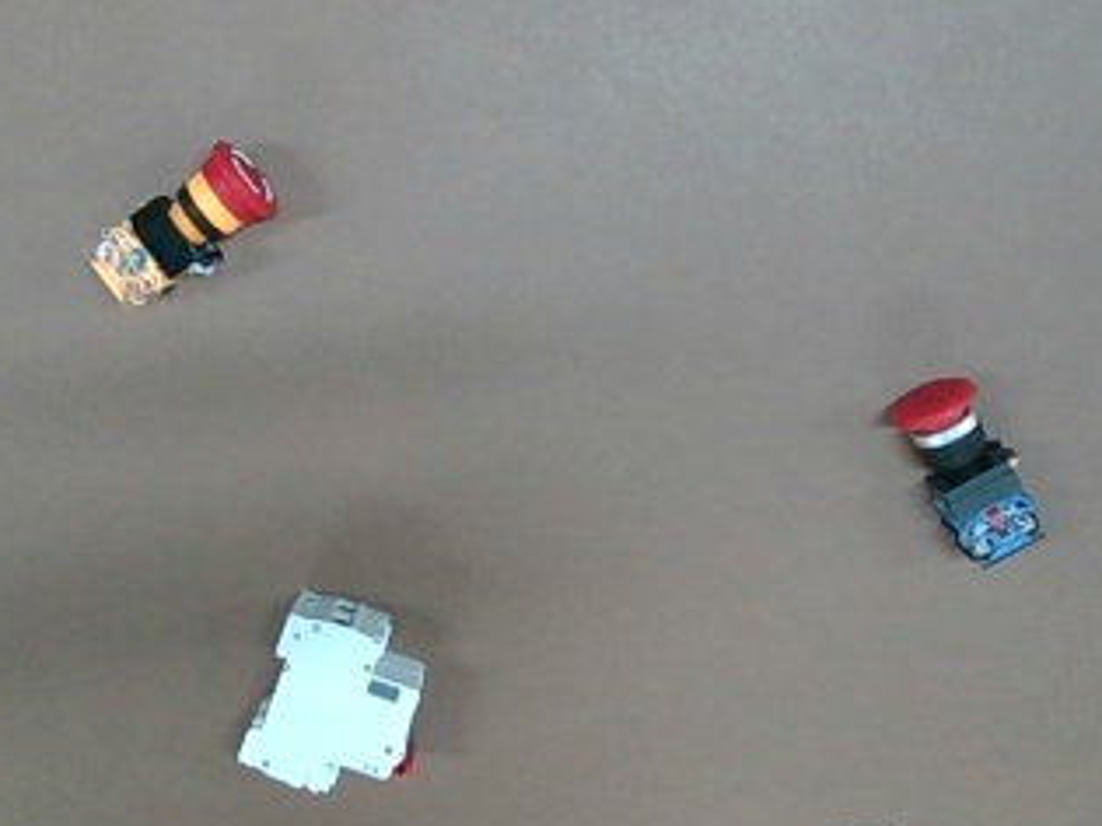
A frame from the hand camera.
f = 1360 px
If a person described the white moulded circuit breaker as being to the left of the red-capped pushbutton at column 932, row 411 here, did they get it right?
yes
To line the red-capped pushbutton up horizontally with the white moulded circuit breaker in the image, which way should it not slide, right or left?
right
